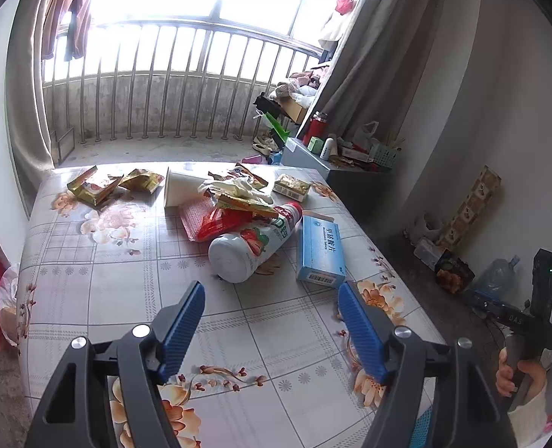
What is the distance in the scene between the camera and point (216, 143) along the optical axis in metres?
1.944

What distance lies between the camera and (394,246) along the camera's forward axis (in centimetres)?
147.1

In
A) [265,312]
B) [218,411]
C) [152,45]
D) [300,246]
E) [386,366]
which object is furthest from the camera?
[152,45]

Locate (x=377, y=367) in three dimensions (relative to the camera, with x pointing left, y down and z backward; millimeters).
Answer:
(-36, 50, -65)

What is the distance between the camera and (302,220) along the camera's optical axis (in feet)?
1.396

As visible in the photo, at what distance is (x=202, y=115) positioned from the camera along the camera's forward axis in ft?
6.062

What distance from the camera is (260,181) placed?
512mm

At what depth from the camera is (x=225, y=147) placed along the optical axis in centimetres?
192.3

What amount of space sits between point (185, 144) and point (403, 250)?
188.4cm

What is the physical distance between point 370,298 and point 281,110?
58.72 inches

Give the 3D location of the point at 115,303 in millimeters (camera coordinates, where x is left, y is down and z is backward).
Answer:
(192, 94, -220)

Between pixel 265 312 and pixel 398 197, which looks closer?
pixel 265 312

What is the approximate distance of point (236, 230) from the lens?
0.295 metres

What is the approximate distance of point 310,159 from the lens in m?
1.061

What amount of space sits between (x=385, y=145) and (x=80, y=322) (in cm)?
146.2

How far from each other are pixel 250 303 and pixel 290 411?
0.145 metres

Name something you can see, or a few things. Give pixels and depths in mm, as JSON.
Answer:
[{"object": "desk", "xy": [99, 295], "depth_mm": 217}, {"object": "white paper cup", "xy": [178, 191], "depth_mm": 357}, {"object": "small box", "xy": [292, 186], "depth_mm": 512}, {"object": "white drink bottle", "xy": [248, 248], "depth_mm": 276}, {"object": "flat blue box", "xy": [320, 250], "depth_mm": 359}, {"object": "red wrapper", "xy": [216, 220], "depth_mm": 298}]

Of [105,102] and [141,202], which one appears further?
[105,102]
